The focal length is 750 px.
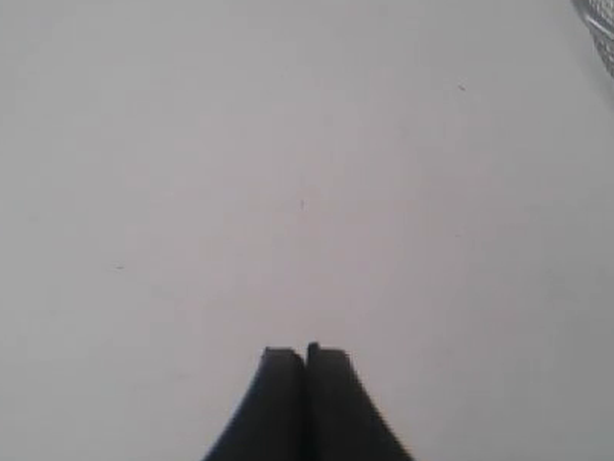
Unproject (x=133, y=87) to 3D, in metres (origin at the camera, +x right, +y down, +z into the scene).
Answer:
(-0.099, -0.081, 0.425)

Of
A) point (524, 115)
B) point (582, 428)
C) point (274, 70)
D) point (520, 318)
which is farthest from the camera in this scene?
point (274, 70)

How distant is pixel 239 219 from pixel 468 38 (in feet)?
0.641

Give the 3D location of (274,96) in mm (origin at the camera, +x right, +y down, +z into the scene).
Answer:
(-18, -73, 409)

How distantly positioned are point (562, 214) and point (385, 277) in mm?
84

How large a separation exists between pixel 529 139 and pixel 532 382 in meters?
0.143

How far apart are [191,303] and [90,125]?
14.7 cm

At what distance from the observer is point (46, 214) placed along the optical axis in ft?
1.133

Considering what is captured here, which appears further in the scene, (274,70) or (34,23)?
(34,23)

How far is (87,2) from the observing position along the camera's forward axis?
1.684 feet

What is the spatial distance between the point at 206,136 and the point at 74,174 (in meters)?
0.068

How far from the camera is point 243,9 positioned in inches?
19.28

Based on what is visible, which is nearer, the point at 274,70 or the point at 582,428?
the point at 582,428

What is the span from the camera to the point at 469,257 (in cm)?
30.9

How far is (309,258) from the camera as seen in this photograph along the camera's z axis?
12.36 inches

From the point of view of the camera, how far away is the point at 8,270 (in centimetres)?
31.9

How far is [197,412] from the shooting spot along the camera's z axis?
0.262 m

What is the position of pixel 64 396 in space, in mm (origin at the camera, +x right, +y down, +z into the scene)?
(-86, 59, 270)

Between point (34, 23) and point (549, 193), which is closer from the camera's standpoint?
point (549, 193)

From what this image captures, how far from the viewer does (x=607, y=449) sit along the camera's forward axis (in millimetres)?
243

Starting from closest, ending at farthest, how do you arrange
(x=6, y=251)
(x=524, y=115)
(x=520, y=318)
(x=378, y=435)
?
(x=378, y=435), (x=520, y=318), (x=6, y=251), (x=524, y=115)

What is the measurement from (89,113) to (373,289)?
0.657ft

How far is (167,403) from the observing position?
26.5cm
